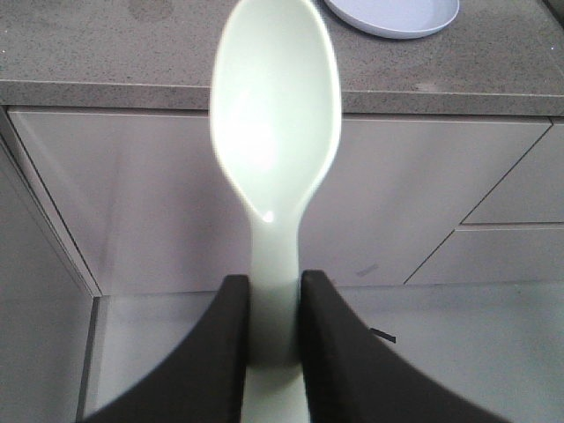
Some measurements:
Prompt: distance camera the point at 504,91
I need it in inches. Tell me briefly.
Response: The point at 504,91 has a depth from the camera of 24.2 in.

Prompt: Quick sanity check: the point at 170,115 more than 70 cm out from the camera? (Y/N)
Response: N

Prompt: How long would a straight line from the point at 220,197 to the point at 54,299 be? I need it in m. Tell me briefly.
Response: The distance of the point at 220,197 from the point at 54,299 is about 0.375 m.

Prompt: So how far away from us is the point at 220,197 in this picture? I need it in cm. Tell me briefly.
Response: Relative to the camera, the point at 220,197 sits at a depth of 78.0 cm.

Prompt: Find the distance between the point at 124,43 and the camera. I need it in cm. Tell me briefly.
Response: From the lens, the point at 124,43 is about 58.1 cm away.

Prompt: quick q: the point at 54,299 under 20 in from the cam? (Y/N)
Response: N

